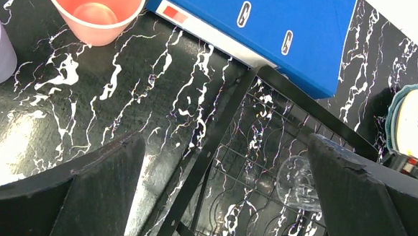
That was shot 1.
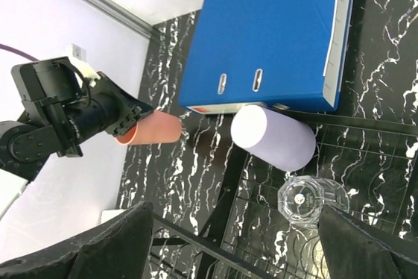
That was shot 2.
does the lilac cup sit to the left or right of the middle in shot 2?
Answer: right
